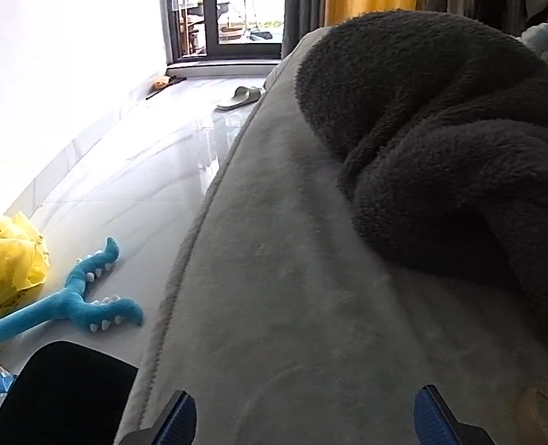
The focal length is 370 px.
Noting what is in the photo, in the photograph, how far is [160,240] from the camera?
0.959 meters

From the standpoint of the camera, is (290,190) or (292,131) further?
(292,131)

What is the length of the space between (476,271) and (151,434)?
0.243 m

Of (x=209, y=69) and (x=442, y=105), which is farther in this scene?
(x=209, y=69)

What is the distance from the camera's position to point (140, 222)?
1.023m

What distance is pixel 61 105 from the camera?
122.6 centimetres

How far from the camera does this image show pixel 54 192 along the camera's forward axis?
3.960ft

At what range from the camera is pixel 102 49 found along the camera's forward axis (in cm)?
142.0

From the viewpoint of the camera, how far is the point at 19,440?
31.1cm

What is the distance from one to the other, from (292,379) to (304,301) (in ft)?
0.187

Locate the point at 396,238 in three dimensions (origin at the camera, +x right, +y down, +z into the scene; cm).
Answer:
(8.1, 0.9, 23.9)

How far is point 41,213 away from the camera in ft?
3.659

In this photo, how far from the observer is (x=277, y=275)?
0.251 meters

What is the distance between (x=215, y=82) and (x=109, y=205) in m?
1.121

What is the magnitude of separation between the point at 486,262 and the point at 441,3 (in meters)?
1.531

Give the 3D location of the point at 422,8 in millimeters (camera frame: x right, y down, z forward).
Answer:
(659, -1061, 1467)

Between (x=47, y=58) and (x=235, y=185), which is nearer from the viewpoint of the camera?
(x=235, y=185)
